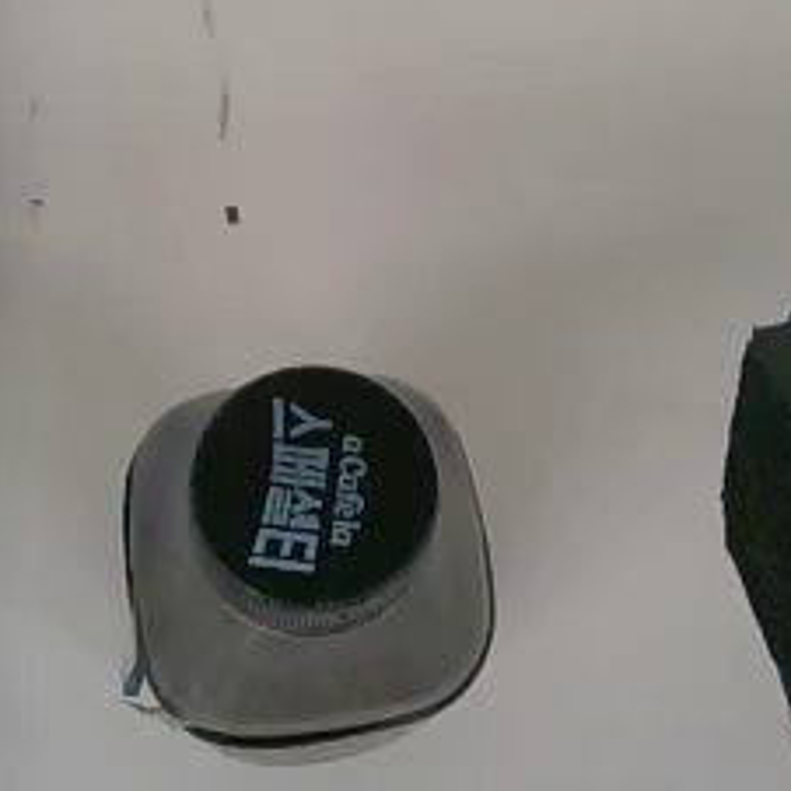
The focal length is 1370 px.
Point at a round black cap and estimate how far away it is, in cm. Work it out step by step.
Position in the image: (316, 470)
Opposite edges: (315, 369), (315, 631)
Apparent span = 631 - 369 = 262 px
Actual span ≈ 4.0 cm
Depth = focal length × actual span / apparent span = 1370 × 4.0 / 262 = 20.9 cm
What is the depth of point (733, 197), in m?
0.415
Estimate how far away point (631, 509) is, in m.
0.377
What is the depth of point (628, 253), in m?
0.407
